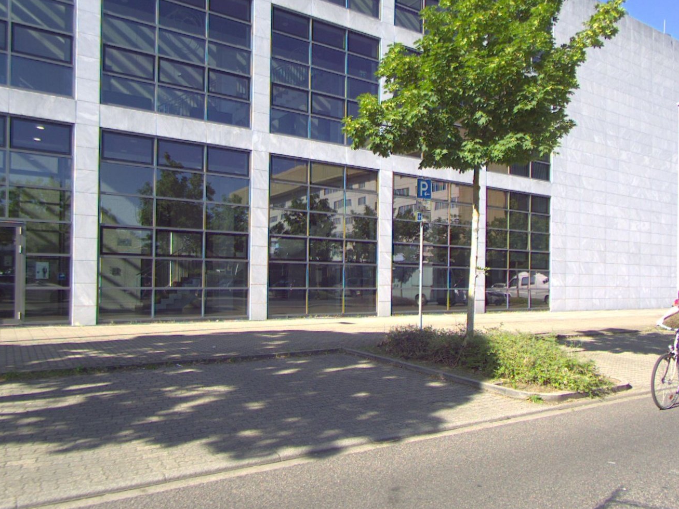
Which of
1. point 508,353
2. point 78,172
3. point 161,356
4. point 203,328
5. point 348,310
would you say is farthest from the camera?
point 348,310

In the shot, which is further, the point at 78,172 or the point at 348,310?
the point at 348,310

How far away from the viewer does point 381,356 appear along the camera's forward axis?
9.14m

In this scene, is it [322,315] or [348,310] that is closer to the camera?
[322,315]

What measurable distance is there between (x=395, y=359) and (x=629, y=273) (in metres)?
25.6

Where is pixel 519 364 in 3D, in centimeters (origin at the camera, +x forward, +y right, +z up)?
(760, 261, -155)

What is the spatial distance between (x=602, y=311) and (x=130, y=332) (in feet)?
66.1

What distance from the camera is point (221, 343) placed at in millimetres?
9985

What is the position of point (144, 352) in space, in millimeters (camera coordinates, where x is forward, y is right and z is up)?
(8451, -3322, -1613)

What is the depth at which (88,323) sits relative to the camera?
12842mm

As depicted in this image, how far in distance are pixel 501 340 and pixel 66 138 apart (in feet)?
39.0

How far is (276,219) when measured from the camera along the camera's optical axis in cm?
5093

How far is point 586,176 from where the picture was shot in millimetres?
27221

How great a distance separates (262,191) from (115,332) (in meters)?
7.06

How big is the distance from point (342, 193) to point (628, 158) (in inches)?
772

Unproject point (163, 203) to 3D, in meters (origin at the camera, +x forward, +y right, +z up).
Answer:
(24.22, -8.47, 2.35)

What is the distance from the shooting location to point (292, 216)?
51514 millimetres

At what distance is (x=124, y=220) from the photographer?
46.4ft

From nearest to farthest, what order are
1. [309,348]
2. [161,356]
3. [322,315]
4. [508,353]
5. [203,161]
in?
[508,353]
[161,356]
[309,348]
[203,161]
[322,315]

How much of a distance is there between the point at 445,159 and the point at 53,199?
127ft

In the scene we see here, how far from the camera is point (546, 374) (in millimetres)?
7357

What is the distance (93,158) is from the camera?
539 inches

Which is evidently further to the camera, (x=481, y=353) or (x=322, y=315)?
(x=322, y=315)
